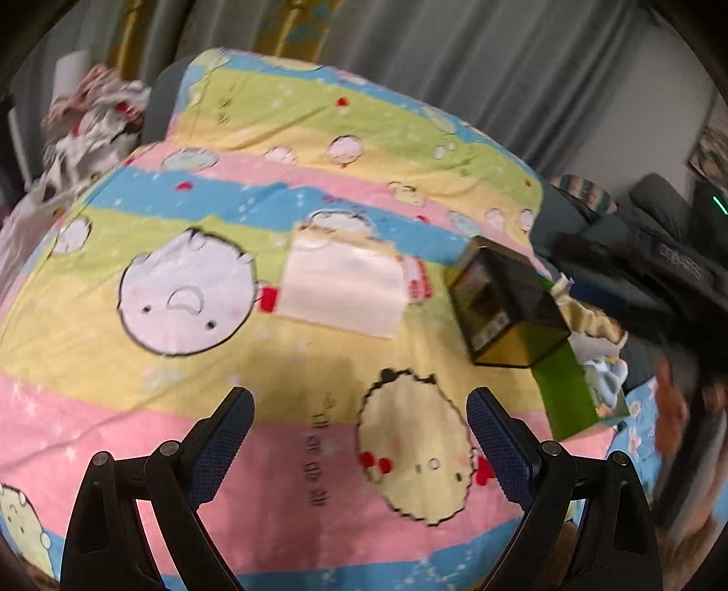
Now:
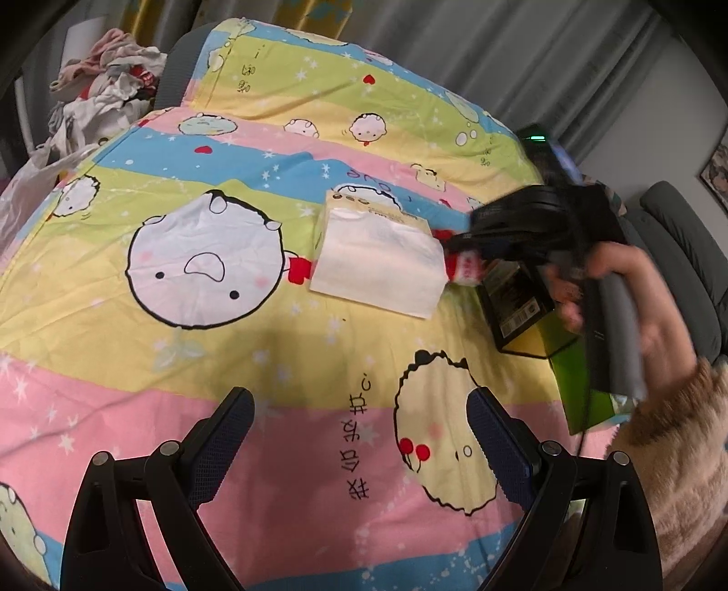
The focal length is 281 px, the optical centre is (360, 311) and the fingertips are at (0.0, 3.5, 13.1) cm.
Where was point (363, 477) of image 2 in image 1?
[324, 486]
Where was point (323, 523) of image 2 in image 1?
[287, 527]
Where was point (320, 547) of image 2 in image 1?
[284, 548]
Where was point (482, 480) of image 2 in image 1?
[449, 491]
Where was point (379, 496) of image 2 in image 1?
[339, 505]
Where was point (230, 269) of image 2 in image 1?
[208, 301]
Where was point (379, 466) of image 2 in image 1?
[340, 477]
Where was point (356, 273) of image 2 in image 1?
[320, 300]
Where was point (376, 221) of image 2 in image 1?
[338, 249]
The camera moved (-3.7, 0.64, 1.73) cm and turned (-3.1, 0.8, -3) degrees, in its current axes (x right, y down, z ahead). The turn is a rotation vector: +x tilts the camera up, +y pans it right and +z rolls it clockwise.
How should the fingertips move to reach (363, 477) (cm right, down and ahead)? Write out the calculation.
Match in image 1: (324, 486)
Lens distortion: too large to triangulate
Depth by eye ≈ 16.4 cm
Right of the camera ≈ 0.2 cm
Down from the camera ≈ 11.1 cm
From the fingertips = (right, down, depth) - fingertips = (0.2, 11.1, 16.4) - (0.0, 3.5, 13.1) = (0.2, 7.6, 3.3) cm
If I closed now, would that point be between the fingertips? no
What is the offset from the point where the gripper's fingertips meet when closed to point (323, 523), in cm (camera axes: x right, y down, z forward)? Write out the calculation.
Match in image 1: (287, 527)
Lens distortion: too large to triangulate
Depth by eye ≈ 13.4 cm
Right of the camera ≈ -2.3 cm
Down from the camera ≈ 12.9 cm
From the fingertips = (right, down, depth) - fingertips = (-2.3, 12.9, 13.4) - (0.0, 3.5, 13.1) = (-2.3, 9.4, 0.3) cm
If I closed now, would that point be between the fingertips? no
